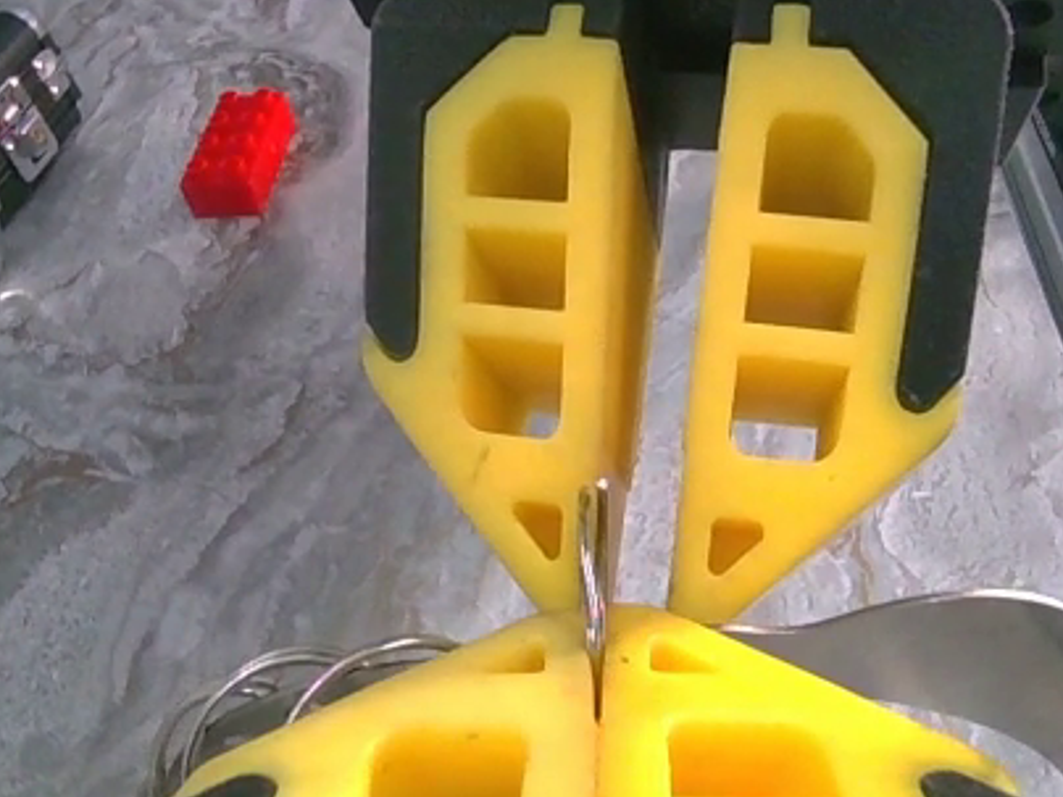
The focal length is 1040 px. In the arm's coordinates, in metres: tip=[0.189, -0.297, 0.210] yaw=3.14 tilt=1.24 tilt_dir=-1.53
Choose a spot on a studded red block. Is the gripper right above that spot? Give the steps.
Studded red block: pixel (232, 169)
Spot straight below the gripper: below the image
Gap right in the image ≈ -0.169 m
Gap up in the image ≈ 0.301 m
Image right, in the arm's axes = (cos(yaw), sin(yaw)) = (cos(3.14), sin(3.14)) = (-1.000, 0.002)
Image up, in the arm's axes = (-sin(yaw), cos(yaw)) = (-0.002, -1.000)
Move = gap right × image right + gap up × image up = -0.169 × (-1.000, 0.002) + 0.301 × (-0.002, -1.000) = (0.168, -0.301) m
New position = tip + move = (0.189, -0.297) + (0.168, -0.301) = (0.357, -0.598) m
Distance to move = √(0.168² + (-0.301)²) = 0.345 m
Lined up (within 0.02 m)? 0.345 ≥ 0.02, so no
